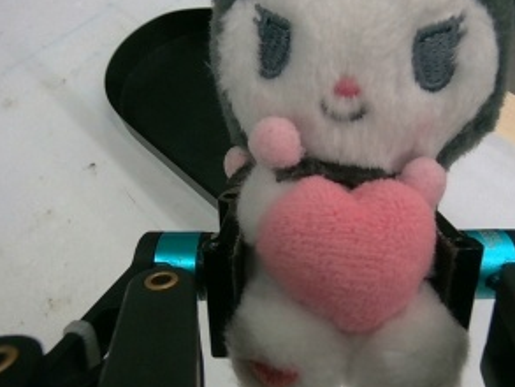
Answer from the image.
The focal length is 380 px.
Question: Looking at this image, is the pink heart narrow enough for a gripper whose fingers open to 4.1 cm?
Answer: Yep

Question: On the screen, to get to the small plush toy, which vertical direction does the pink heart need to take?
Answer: Up

